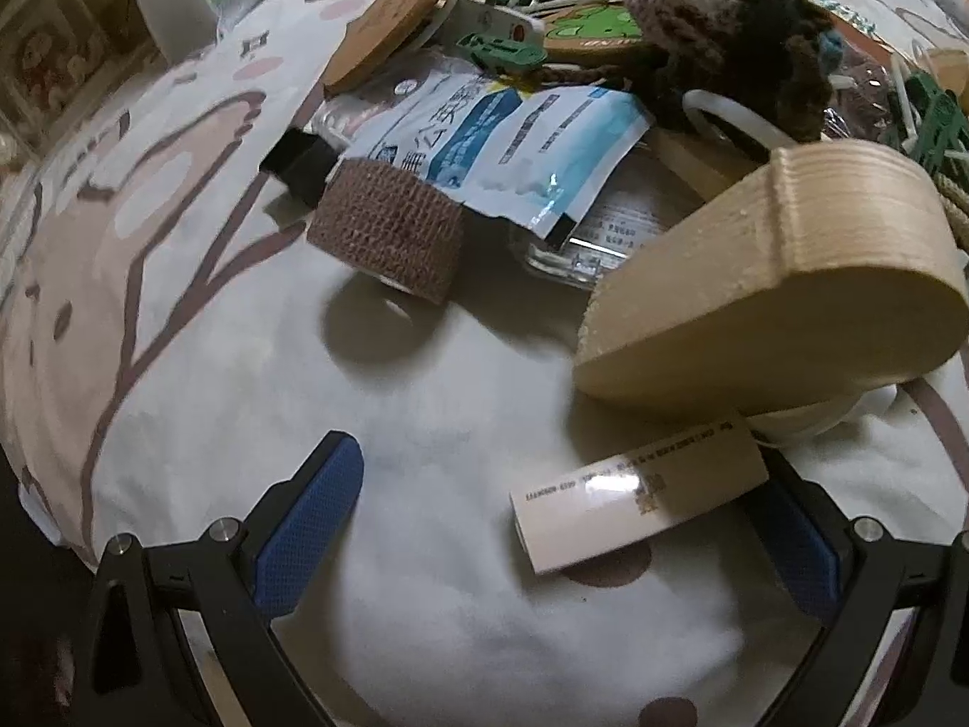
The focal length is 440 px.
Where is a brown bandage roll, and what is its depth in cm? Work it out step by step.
Position in the image: (377, 219)
Endpoints: (371, 273), (418, 178)
Apparent size = sqrt((418 - 371)^2 + (273 - 178)^2) = 106 px
True size: about 2.5 cm
Distance = focal length * true size / apparent size = 440 * 2.5 / 106 = 10.4 cm
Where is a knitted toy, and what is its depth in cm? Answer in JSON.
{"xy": [746, 38], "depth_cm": 8.0}
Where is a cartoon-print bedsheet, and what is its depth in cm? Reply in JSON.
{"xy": [175, 348], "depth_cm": 12.0}
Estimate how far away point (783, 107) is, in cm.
7.6
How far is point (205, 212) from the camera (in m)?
0.154
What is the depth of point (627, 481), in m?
0.084
